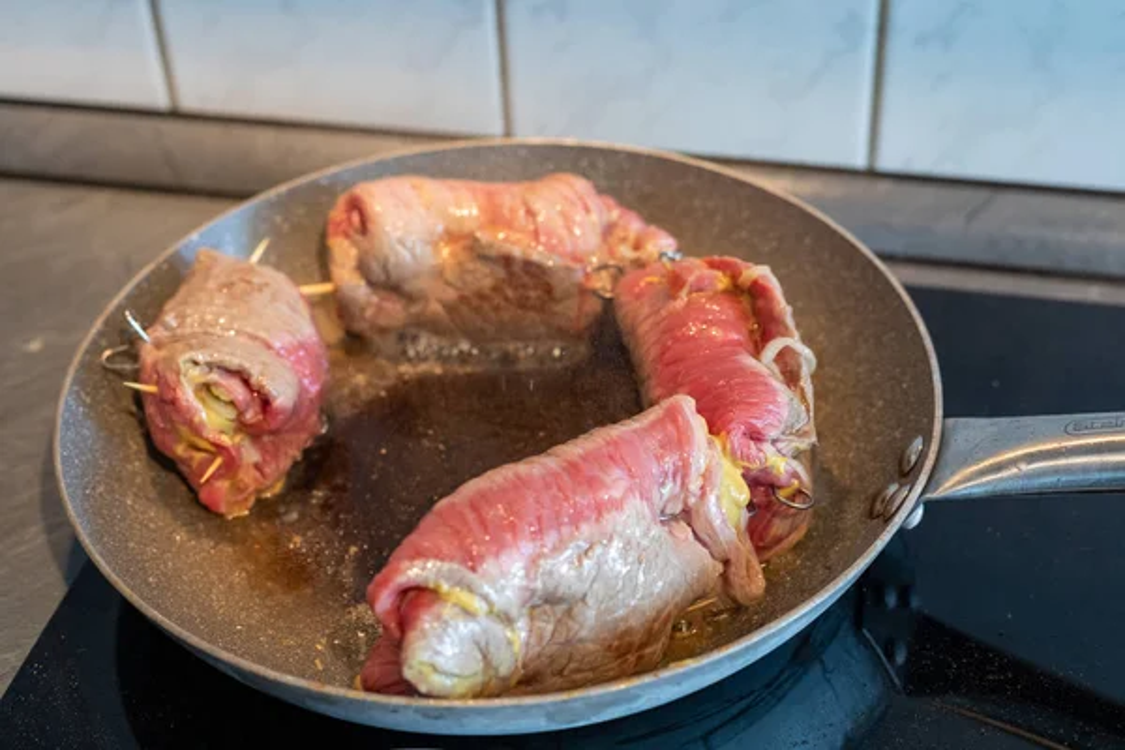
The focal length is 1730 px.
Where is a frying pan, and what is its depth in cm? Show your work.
Location: (522, 411)
Edge pixels: (72, 509), (1122, 419)
Size in the image = √((1122 - 72)² + (509 - 419)²) = 1054 px
Actual size ≈ 34.0 cm
Depth = focal length × actual size / size in the image = 1730 × 34.0 / 1054 = 55.8 cm
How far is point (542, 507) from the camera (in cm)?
47.0
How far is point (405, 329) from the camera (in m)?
0.619
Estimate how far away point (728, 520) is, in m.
0.498
